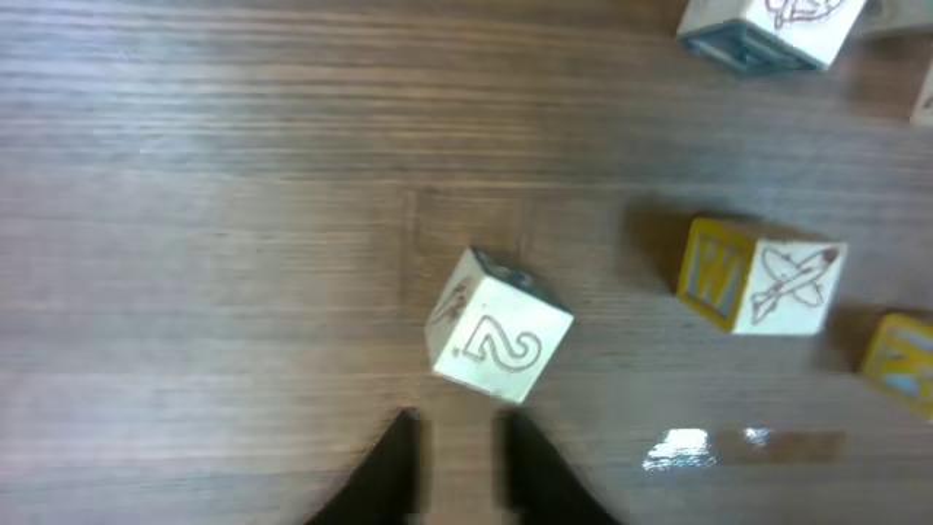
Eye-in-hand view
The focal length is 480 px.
[request] Which direction, left or right, do you sweep the pale cube at 763,269 to get it farther from the gripper, as the camera sees it?
[A] right
[B] left
[reply] A
[request] With y growing downward, would a filter keeping objects whose y is greater than the y of the pale cube at 763,269 keep the yellow-framed cube at 898,359?
[A] yes
[B] no
[reply] A
[request] Which thirds line would the pale cube at 763,269 have to cross the centre of the frame to reach: right or left?
[A] right
[B] left
[reply] B
